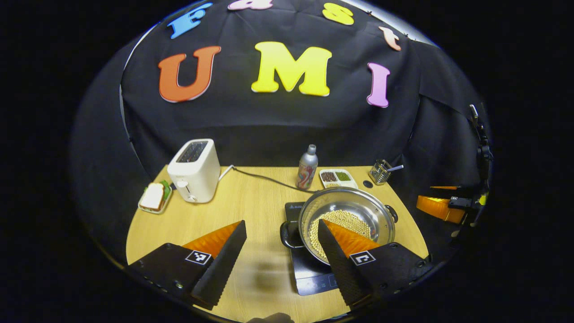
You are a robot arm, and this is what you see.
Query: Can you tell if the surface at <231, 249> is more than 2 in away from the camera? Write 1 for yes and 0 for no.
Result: 1
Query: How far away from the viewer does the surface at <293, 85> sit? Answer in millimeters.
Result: ~441 mm
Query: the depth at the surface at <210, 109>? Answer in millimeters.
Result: ~452 mm
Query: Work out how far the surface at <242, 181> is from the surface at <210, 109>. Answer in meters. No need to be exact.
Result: ~0.35 m
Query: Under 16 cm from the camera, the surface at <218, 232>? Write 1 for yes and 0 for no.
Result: 1
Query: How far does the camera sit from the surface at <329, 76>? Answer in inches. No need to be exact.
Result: ~17 in
